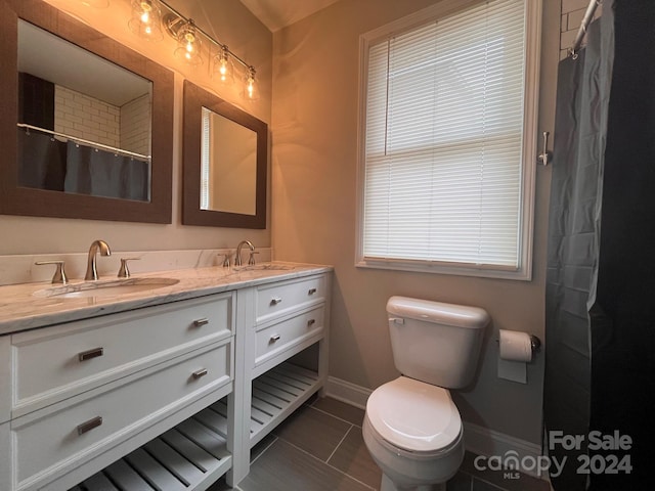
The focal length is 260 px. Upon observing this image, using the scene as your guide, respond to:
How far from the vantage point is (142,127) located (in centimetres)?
129

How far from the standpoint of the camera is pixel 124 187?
4.07 ft

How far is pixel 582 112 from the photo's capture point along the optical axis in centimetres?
92

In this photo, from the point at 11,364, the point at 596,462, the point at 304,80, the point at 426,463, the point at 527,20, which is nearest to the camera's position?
the point at 11,364

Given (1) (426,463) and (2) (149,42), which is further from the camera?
(2) (149,42)

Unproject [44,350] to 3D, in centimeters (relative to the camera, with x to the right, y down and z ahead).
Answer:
(-68, 25, 61)

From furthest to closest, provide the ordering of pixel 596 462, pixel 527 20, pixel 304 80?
pixel 304 80 > pixel 527 20 > pixel 596 462

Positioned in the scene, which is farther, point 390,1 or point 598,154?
point 390,1

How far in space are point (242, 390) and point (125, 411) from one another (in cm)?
46

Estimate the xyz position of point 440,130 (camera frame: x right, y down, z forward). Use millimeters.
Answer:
(637, -648, 1442)

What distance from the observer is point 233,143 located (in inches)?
69.1

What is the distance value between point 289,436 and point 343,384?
0.49 m

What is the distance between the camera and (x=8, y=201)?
937mm

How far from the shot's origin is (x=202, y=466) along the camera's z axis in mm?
1054

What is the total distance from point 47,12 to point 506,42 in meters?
2.01

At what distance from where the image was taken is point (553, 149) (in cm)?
117

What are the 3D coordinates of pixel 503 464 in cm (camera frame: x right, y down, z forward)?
(87, 109, 127)

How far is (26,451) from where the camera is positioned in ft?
1.95

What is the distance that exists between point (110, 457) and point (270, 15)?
8.46ft

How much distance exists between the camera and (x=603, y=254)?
66cm

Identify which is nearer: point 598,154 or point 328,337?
point 598,154

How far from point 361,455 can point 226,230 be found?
1.53m

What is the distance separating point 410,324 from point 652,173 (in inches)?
38.4
